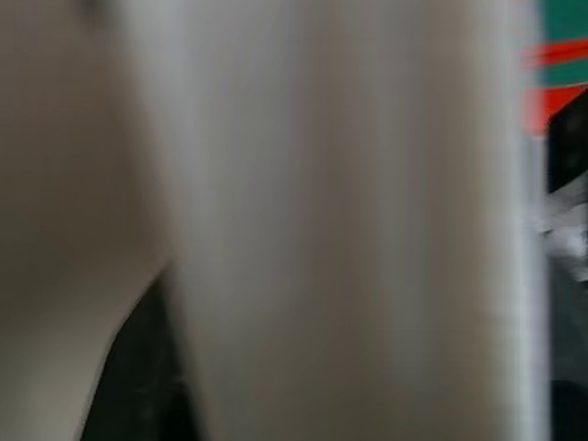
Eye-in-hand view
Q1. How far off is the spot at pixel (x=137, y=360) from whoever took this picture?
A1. 0.068 metres

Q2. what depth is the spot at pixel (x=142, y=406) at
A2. 0.065 metres

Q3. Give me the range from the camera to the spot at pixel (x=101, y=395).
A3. 0.067 metres

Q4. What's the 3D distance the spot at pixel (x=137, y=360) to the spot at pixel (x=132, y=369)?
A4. 0.001 metres

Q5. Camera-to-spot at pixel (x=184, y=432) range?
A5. 0.068 metres

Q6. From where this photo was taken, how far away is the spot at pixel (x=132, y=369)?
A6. 0.068 metres

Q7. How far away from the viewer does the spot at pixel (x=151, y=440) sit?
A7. 0.063 metres

